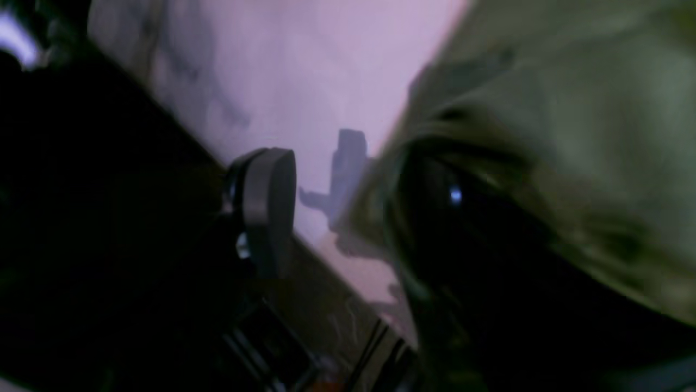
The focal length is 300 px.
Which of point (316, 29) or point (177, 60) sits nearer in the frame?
point (316, 29)

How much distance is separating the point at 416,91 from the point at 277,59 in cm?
10.0

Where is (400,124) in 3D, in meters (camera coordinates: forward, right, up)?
(0.164, 0.028, 0.040)

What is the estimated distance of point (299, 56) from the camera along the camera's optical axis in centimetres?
18.5

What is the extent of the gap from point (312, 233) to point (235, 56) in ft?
0.467

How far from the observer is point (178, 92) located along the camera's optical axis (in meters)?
0.268

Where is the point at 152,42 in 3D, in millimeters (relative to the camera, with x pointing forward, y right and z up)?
(263, -175, 137)

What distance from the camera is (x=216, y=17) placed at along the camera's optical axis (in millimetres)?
212

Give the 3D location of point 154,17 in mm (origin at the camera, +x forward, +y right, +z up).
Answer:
(250, -164, 151)

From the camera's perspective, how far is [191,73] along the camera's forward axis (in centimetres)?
24.8

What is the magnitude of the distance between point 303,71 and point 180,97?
148 mm

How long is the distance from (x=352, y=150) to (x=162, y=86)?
0.211 m

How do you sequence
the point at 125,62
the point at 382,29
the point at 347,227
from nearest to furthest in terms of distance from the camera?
the point at 382,29, the point at 347,227, the point at 125,62

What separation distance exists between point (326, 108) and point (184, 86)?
0.155m

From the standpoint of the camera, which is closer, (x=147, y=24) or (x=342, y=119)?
(x=342, y=119)

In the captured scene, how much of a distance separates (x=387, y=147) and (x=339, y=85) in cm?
4.7

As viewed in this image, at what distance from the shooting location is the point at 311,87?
0.188 meters

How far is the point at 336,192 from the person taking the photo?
0.678ft

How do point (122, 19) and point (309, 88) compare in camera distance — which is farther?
point (122, 19)

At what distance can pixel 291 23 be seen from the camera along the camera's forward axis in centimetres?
18.0

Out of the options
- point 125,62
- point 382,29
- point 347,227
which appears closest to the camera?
point 382,29

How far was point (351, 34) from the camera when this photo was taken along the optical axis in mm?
162

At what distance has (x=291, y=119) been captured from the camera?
20.6 centimetres
